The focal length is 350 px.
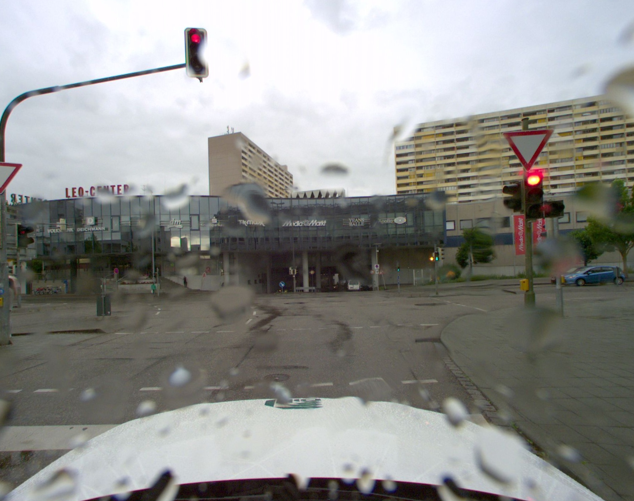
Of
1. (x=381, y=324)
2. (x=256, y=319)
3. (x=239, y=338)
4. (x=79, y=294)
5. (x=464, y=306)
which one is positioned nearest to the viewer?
(x=239, y=338)

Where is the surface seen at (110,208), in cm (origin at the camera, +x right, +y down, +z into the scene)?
(-2547, -508, 4067)

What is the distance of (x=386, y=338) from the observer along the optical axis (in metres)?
7.77

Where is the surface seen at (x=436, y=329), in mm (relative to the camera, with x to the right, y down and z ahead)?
(2966, 1967, 8866)

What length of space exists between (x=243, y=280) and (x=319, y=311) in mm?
38435

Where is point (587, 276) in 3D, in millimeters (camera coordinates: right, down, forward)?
(19988, 1982, 27505)

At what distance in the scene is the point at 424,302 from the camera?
56.5 feet

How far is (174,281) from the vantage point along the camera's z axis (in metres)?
46.2

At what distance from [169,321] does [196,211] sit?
33352 mm

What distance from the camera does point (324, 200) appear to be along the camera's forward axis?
1892 inches

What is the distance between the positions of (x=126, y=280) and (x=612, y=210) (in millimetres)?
53168

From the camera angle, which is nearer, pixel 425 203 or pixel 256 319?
pixel 256 319

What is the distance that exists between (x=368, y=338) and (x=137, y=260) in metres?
46.7

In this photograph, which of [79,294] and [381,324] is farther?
[79,294]

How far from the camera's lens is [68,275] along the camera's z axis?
145ft

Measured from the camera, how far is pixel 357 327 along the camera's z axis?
944 centimetres

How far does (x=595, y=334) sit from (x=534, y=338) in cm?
179

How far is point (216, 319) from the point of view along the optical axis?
12.0 metres

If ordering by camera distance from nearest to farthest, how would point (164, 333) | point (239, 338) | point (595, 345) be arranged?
point (595, 345) → point (239, 338) → point (164, 333)

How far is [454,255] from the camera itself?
53630 millimetres

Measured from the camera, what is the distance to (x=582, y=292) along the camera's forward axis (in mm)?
20021

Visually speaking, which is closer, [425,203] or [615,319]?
[615,319]

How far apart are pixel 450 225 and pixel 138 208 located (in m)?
43.9
